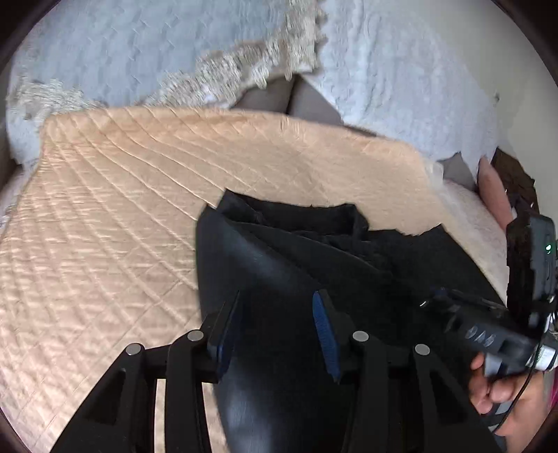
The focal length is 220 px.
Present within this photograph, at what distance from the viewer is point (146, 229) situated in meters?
0.187

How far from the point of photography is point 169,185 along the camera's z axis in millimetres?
235

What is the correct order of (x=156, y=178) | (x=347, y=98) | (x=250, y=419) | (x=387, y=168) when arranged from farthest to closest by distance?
(x=387, y=168), (x=347, y=98), (x=156, y=178), (x=250, y=419)

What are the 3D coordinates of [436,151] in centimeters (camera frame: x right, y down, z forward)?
(54.2, -29.3, 52.9)

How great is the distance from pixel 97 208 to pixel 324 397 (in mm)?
278

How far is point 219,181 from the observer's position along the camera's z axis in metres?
0.264

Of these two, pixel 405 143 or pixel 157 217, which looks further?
pixel 405 143

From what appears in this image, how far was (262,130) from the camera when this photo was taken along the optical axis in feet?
1.219

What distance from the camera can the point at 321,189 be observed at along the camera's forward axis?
325 mm

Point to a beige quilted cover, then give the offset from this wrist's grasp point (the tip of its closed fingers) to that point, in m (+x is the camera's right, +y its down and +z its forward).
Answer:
(115,216), offset (-0.174, -0.059, 0.055)

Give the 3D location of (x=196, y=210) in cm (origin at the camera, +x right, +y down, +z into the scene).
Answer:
(-8.6, -3.1, 22.1)

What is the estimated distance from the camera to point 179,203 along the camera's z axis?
0.726ft

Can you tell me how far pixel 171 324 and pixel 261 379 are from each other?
8.5cm

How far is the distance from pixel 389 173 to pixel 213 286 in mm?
452

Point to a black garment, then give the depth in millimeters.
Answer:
(307, 244), 155 millimeters

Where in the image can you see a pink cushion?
(495, 195)

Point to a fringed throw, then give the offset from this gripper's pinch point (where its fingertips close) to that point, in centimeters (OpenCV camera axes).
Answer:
[251, 66], offset (-4.3, -34.4, 16.3)

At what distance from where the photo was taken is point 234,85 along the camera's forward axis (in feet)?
0.999

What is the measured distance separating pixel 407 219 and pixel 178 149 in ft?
1.310

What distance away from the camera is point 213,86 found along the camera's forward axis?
0.966 ft

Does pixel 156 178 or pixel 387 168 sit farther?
pixel 387 168
